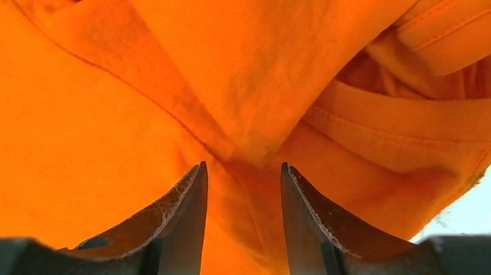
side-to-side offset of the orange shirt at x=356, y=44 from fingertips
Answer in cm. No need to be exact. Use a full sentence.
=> Compared with the fingertips, the orange shirt sits off to the side by 4 cm to the right.
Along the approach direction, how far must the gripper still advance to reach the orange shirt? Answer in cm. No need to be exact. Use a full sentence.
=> Projected onto the approach axis, the distance from the fingertips to the orange shirt comes to 3 cm.
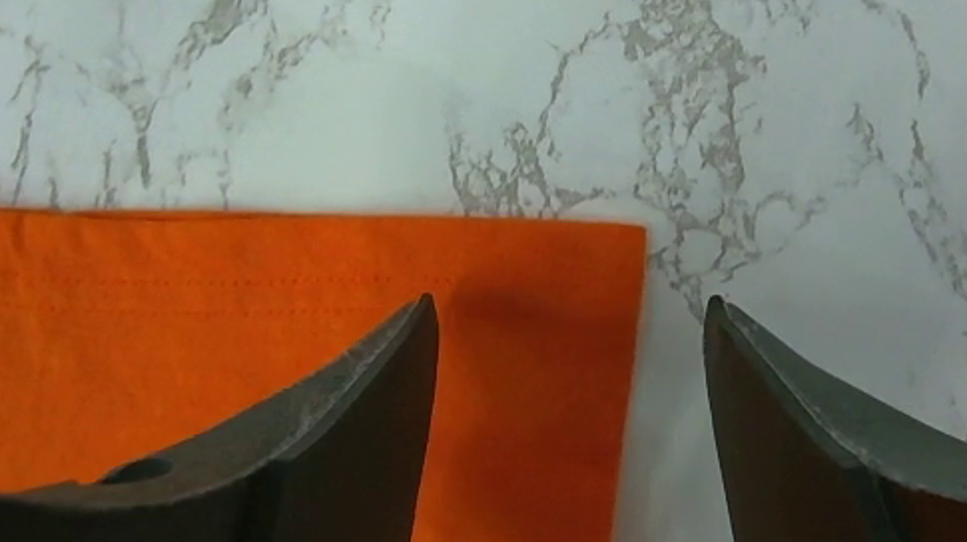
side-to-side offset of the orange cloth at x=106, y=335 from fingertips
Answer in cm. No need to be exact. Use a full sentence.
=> Compared with the fingertips, the orange cloth sits off to the side by 10 cm to the left.
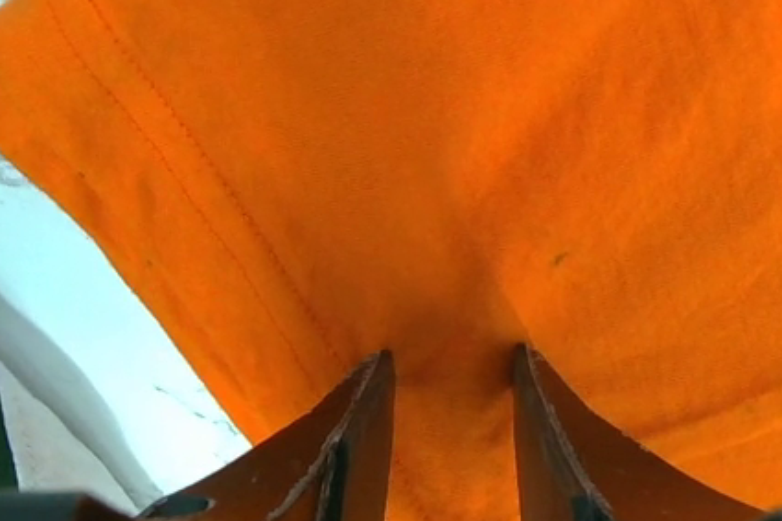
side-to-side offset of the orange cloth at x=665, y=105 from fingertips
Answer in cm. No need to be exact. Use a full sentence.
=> Compared with the fingertips, the orange cloth sits off to the side by 4 cm to the right.
